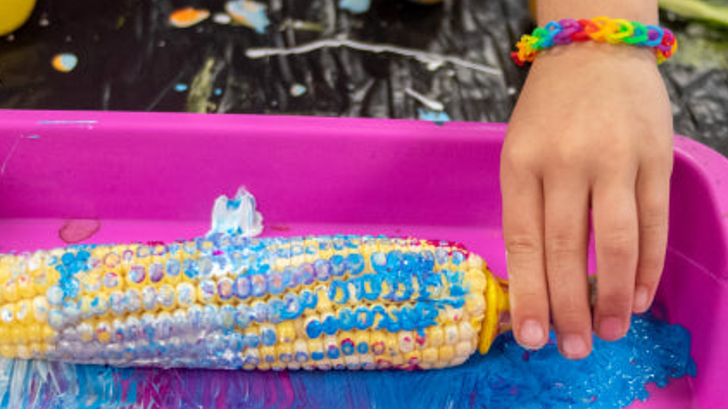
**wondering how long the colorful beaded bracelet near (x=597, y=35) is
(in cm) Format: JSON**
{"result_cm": 5.1}

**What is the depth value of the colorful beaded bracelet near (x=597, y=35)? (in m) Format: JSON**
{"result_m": 0.414}

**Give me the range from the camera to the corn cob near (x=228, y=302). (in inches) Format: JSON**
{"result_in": 16.4}

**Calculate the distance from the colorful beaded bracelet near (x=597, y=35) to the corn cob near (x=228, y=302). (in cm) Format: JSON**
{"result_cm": 14.8}

